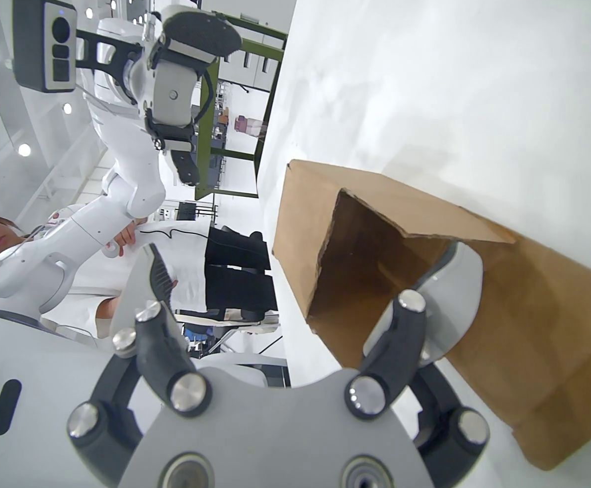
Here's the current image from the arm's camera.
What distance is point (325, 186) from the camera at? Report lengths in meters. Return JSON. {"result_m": 0.121}
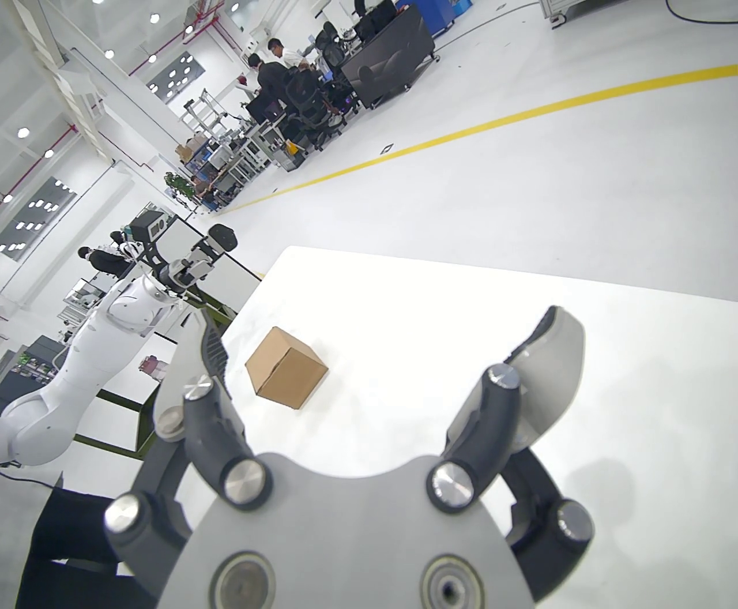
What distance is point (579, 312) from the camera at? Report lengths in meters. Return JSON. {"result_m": 0.256}
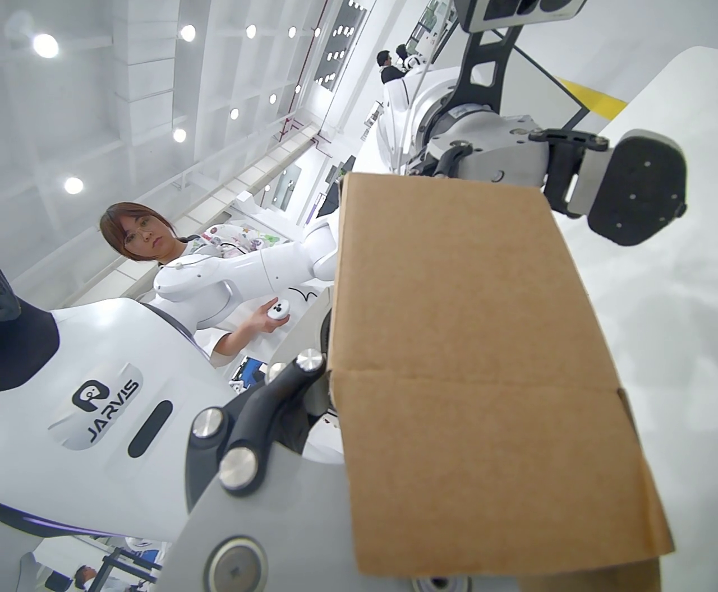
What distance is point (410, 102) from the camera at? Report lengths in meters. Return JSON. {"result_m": 0.249}
